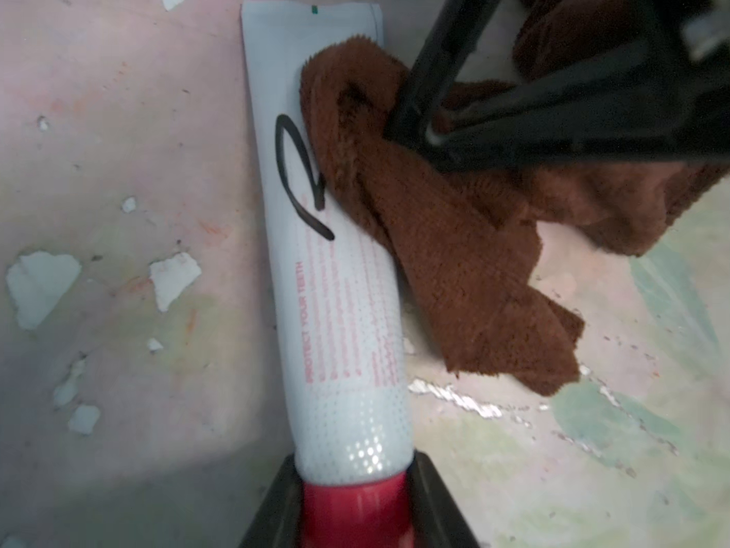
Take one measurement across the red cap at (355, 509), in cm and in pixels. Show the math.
Physical size ≈ 2.4 cm
Edge pixels: (302, 509), (409, 509)
Size in pixels = 409 - 302 = 107 px
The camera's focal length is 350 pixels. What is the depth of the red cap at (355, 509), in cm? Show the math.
Depth = focal length × physical size / size in pixels = 350 × 2.4 / 107 = 7.9 cm
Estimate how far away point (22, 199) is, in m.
0.100
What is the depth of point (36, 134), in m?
0.104
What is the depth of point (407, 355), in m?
0.107
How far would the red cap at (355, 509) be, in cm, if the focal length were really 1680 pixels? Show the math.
Depth = focal length × physical size / size in pixels = 1680 × 2.4 / 107 = 37.7 cm
